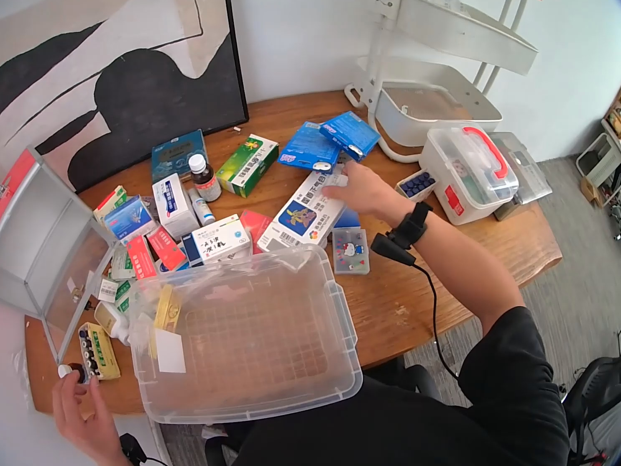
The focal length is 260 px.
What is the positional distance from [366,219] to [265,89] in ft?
1.560

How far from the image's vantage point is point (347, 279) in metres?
0.456

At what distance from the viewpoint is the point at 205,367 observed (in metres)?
0.372

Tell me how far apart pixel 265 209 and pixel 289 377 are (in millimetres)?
320

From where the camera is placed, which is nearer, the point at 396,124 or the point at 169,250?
the point at 169,250

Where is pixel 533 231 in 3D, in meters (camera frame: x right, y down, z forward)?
(0.659, 0.000, 0.543)

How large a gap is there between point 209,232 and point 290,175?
227 mm

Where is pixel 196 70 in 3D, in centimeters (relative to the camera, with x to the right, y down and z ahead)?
(-25.5, -36.8, 45.6)

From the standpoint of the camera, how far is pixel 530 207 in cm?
60.1

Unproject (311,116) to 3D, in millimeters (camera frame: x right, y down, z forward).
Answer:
(4, -323, 663)

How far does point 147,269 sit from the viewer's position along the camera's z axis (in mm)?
394

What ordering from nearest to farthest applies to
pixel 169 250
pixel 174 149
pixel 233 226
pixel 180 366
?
1. pixel 180 366
2. pixel 169 250
3. pixel 233 226
4. pixel 174 149

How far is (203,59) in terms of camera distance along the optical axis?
1.443 ft

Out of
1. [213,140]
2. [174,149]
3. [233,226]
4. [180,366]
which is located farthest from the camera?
[213,140]

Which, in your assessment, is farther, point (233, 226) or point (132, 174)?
point (132, 174)

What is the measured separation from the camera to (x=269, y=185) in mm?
546

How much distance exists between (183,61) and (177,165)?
0.247 metres

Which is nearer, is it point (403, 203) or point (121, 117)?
point (403, 203)

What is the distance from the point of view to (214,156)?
1.909 ft

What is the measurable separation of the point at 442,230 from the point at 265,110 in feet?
1.880

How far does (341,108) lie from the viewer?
0.698m

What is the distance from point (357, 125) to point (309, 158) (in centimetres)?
18.9

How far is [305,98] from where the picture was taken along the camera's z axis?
69.3 cm
